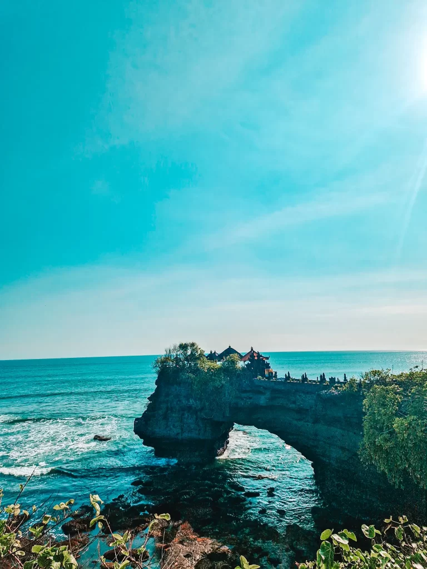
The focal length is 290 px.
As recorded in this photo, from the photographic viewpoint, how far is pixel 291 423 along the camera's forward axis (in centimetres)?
3459

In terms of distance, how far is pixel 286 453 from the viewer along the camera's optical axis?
41.2m

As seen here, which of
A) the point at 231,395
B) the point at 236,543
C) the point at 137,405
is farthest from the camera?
the point at 137,405

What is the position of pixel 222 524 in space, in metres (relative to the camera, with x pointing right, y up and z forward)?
(0.72, -19.96, 24.25)

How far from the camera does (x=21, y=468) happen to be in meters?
34.8

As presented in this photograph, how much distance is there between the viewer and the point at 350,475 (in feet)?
93.7

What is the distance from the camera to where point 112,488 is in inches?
1201

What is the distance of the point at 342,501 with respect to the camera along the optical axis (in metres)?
27.2

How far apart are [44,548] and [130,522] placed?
24.1 metres

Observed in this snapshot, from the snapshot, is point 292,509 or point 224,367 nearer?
point 292,509

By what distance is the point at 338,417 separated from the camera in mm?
30359

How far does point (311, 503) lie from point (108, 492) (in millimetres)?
20117

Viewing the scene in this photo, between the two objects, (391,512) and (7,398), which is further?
(7,398)

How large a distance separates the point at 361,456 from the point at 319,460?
296 inches

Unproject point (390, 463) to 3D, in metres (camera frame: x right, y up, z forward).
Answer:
(13.84, -14.01, 22.84)

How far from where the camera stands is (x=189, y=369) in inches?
1679

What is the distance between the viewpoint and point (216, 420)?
38844 millimetres

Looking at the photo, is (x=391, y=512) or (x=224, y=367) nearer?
(x=391, y=512)

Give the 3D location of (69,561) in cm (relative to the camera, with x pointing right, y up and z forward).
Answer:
(-240, -464, 488)

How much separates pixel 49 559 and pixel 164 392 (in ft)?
128

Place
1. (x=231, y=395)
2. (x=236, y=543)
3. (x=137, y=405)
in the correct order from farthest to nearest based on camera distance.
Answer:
(x=137, y=405), (x=231, y=395), (x=236, y=543)

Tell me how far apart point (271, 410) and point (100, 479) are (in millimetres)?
21018

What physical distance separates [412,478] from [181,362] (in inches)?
1166
